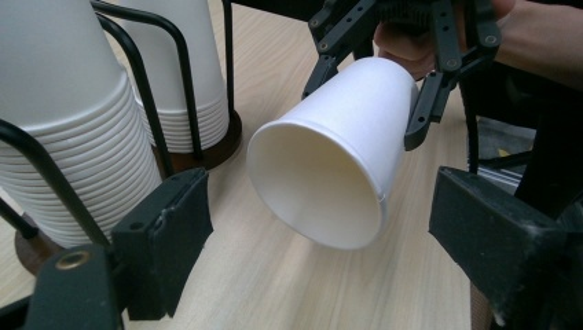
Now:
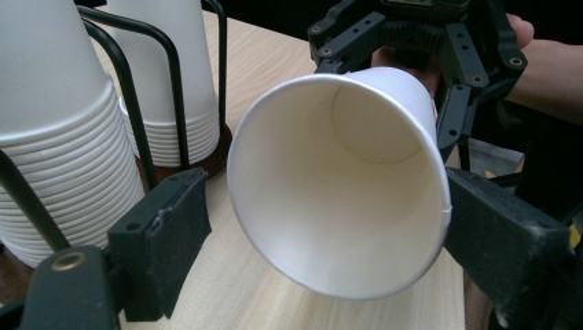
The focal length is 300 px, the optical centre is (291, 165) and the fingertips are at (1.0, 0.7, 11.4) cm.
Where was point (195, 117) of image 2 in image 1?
[206, 103]
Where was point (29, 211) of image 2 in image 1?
[61, 195]
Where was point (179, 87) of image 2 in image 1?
[188, 76]
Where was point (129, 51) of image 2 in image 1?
[141, 42]
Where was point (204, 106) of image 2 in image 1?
[213, 92]
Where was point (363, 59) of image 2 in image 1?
[362, 41]
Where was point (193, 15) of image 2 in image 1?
[198, 3]
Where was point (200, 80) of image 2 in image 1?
[208, 67]
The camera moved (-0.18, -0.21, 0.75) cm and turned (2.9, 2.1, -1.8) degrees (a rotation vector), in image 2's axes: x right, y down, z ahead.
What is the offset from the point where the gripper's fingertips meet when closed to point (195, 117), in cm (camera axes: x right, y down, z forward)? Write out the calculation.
Match in image 1: (206, 103)
Lens distortion: small
Without the rotation = (206, 103) rotated by (-2.9, -2.1, 1.8) degrees = (197, 115)
Shift in x = 197 - 195 = 2 px, too small to triangulate
Depth ~ 22.7 cm
Right of the camera = (x - centre x) * depth / focal length = (195 - 291) * 22.7 / 300 = -7.3 cm
Down from the camera = (y - centre y) * depth / focal length = (117 - 165) * 22.7 / 300 = -3.6 cm
From the fingertips = (right, down, depth) - fingertips = (-7.3, -3.6, 22.7) - (1.0, 0.7, 11.4) = (-8.3, -4.3, 11.3) cm
Between the fingers? no
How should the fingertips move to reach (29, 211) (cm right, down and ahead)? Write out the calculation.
Match in image 1: (61, 195)
Lens distortion: small
Without the rotation = (61, 195) rotated by (-2.9, -2.1, 1.8) degrees = (40, 204)
Shift in x = 40 - 29 = 11 px
Pixels from centre = 40 - 291 = -251 px
Depth = (focal length * move right - pixels from centre * move ahead) / shift = (300 * (-0.18) - (-251) * 0.75) / 11 = (-54 - (-188.25)) / 11 = 134.25 / 11 = 12.2 cm
Right of the camera = (x - centre x) * depth / focal length = (29 - 291) * 12.2 / 300 = -10.7 cm
Down from the camera = (y - centre y) * depth / focal length = (211 - 165) * 12.2 / 300 = 1.9 cm
From the fingertips = (right, down, depth) - fingertips = (-10.7, 1.9, 12.2) - (1.0, 0.7, 11.4) = (-11.7, 1.2, 0.8) cm
Between the fingers? no
